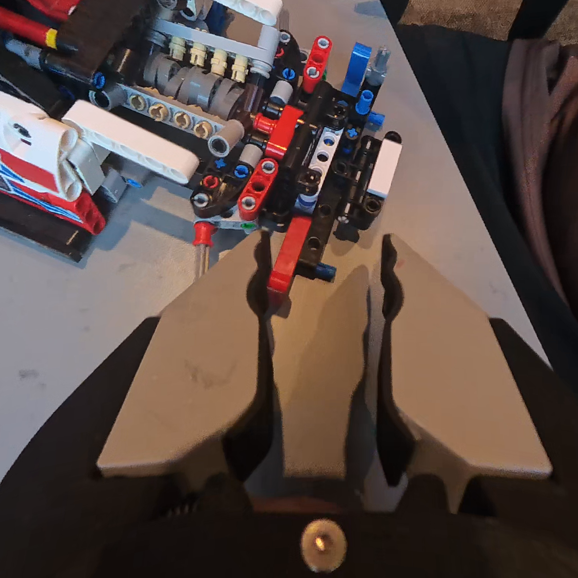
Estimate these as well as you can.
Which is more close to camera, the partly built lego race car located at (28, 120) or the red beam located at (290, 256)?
partly built lego race car
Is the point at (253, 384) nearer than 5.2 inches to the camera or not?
yes
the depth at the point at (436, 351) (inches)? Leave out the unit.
3.2
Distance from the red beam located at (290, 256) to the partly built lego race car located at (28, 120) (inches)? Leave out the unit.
3.5
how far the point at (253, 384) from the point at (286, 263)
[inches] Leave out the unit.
3.0
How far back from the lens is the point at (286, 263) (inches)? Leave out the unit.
5.9
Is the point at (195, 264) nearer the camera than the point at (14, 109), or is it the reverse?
point at (14, 109)
